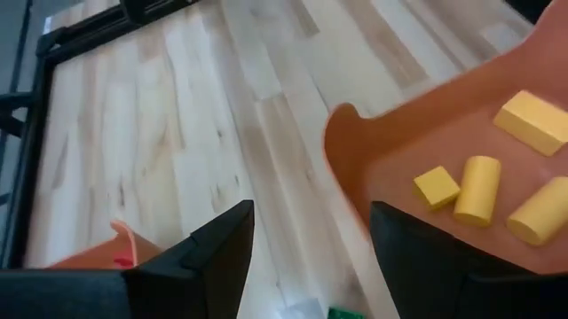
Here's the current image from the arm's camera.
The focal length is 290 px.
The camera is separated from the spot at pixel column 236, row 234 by 7.8 cm.
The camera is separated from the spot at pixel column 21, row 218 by 40.2 cm.
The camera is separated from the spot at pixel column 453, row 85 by 27.2 cm.
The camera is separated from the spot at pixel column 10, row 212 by 40.0 cm.
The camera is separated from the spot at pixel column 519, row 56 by 27.4 cm.
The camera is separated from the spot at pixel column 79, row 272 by 3.6 cm.
